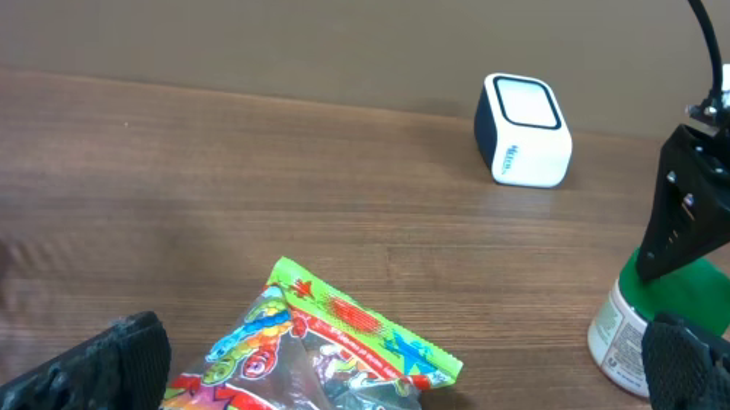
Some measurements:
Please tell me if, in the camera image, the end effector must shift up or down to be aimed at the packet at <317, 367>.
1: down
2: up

1

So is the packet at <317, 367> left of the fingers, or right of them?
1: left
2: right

1

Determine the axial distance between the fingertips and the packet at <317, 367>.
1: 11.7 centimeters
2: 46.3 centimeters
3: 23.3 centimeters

1

